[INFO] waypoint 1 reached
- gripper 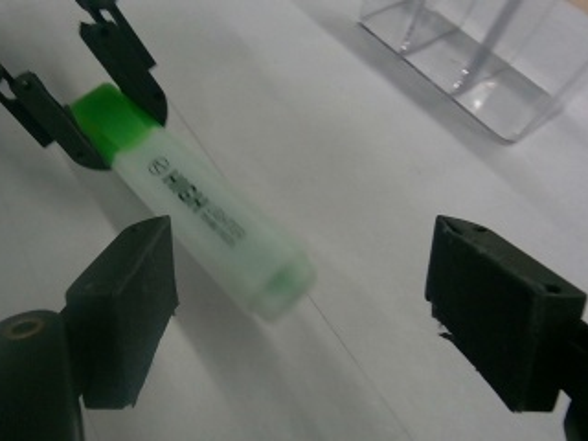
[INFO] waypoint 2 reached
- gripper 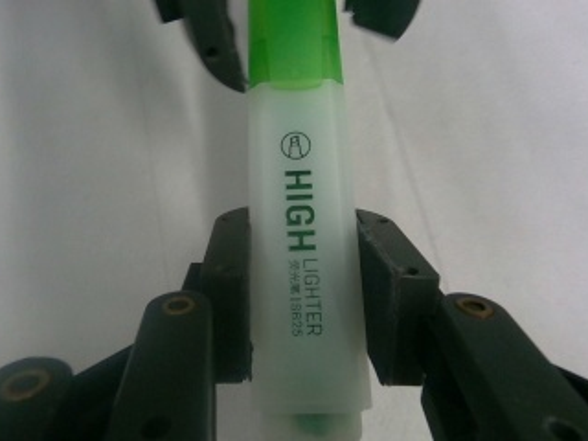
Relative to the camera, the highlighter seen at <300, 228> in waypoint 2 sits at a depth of 3 inches.
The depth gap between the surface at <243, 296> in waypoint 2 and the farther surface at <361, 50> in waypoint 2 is 4 inches.
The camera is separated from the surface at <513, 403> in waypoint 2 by 2 inches.
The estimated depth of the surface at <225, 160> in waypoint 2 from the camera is 6 inches.
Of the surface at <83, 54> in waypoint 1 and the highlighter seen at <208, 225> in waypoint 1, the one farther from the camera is the surface at <83, 54> in waypoint 1.
